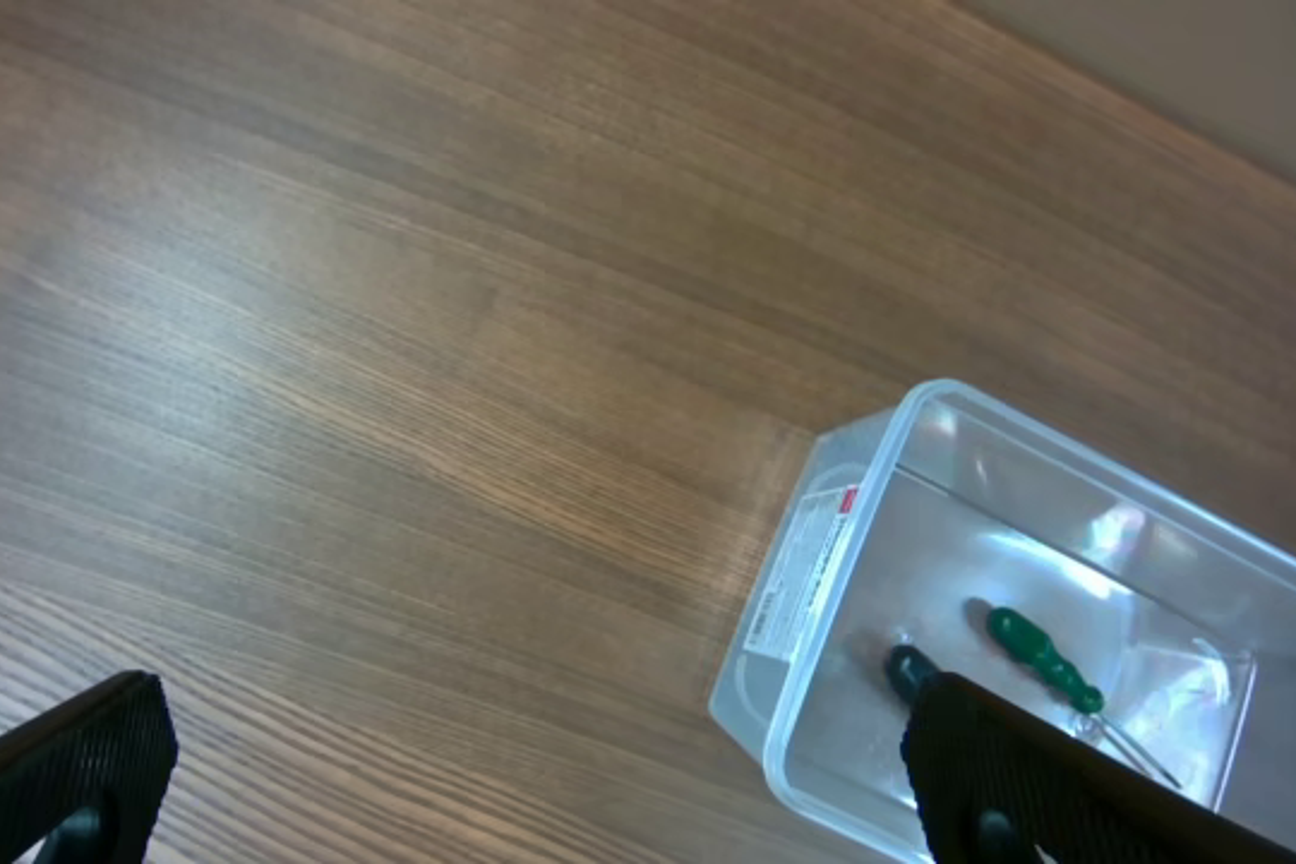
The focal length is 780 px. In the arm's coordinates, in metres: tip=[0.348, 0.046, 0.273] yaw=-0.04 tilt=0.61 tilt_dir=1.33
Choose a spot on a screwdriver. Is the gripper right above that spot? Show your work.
Screwdriver: at (1016, 634)
Where the gripper would land: (461, 583)
Error right in the image ≈ 0.290 m
Error up in the image ≈ -0.025 m
Image right, in the arm's axes = (cos(yaw), sin(yaw)) = (cos(-0.04), sin(-0.04)) = (0.999, -0.040)
Image up, in the arm's axes = (-sin(yaw), cos(yaw)) = (0.040, 0.999)
Move = error right × image right + error up × image up = 0.290 × (0.999, -0.040) + (-0.025) × (0.040, 0.999) = (0.289, -0.037) m
New position = tip + move = (0.348, 0.046) + (0.289, -0.037) = (0.637, 0.009) m
Distance to move = √(0.289² + (-0.037)²) = 0.291 m
Lined up (within 0.02 m)? 0.291 ≥ 0.02, so no
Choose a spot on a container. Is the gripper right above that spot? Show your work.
Container: at (958, 517)
Where the gripper would land: (461, 583)
Error right in the image ≈ 0.268 m
Error up in the image ≈ 0.036 m
Image right, in the arm's axes = (cos(yaw), sin(yaw)) = (cos(-0.04), sin(-0.04)) = (0.999, -0.040)
Image up, in the arm's axes = (-sin(yaw), cos(yaw)) = (0.040, 0.999)
Move = error right × image right + error up × image up = 0.268 × (0.999, -0.040) + 0.036 × (0.040, 0.999) = (0.269, 0.025) m
New position = tip + move = (0.348, 0.046) + (0.269, 0.025) = (0.617, 0.071) m
Distance to move = √(0.269² + 0.025²) = 0.270 m
Lined up (within 0.02 m)? 0.270 ≥ 0.02, so no
